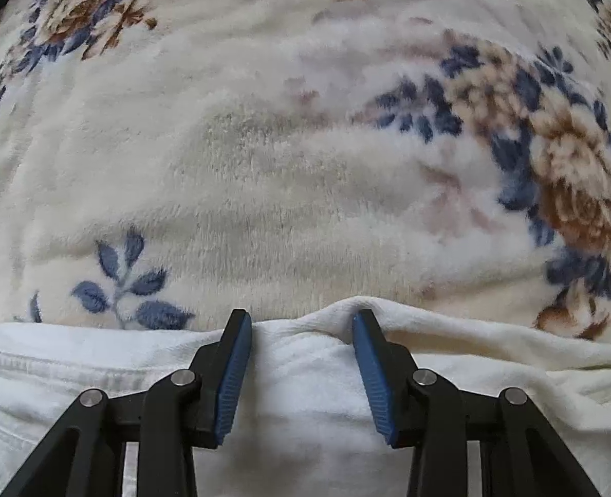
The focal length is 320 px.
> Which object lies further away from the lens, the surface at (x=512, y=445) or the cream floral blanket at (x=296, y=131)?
cream floral blanket at (x=296, y=131)
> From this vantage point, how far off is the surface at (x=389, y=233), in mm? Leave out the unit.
145
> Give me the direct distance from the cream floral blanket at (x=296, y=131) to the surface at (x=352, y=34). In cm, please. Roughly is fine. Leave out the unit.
8
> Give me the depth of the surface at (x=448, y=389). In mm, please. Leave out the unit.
72
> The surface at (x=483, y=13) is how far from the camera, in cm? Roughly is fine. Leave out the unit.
16
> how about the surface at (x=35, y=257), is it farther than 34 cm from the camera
No.
